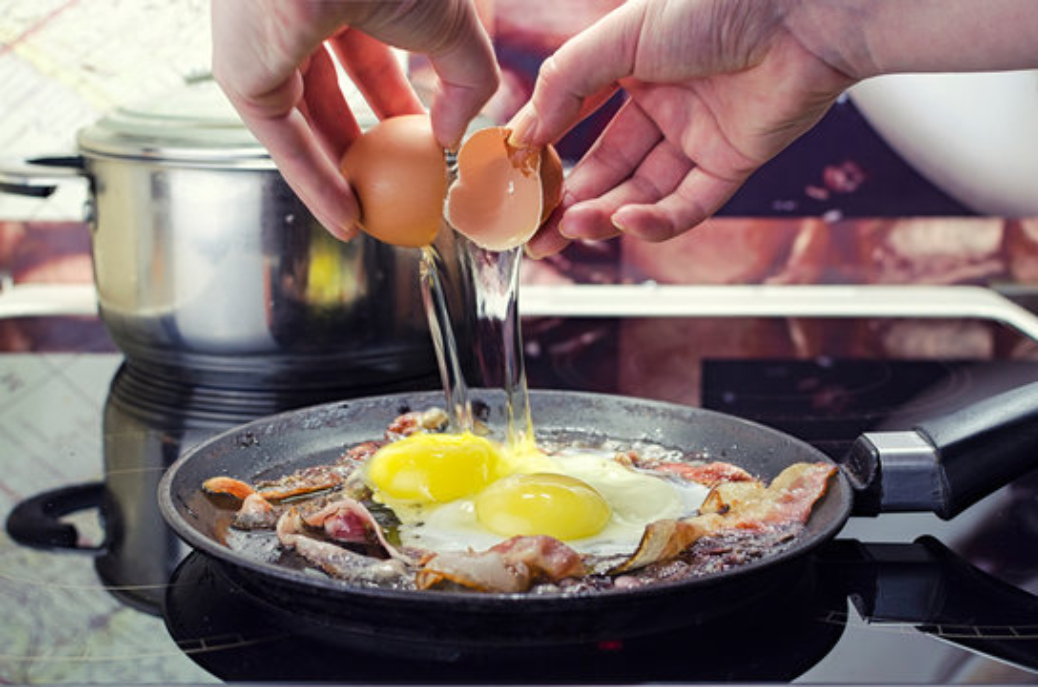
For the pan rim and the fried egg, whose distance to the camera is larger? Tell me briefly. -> The fried egg is more distant.
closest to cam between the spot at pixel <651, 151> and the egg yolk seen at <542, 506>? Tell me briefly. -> That would be the egg yolk seen at <542, 506>.
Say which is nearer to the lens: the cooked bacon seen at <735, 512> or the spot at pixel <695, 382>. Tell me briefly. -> The cooked bacon seen at <735, 512> is closer.
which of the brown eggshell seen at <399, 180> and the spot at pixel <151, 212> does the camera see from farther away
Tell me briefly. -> The more distant is the spot at pixel <151, 212>.
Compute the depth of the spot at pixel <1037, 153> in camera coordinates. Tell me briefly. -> I'd say 93.6 cm.
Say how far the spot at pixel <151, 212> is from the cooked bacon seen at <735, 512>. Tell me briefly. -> Somewhere around 28.7 cm.
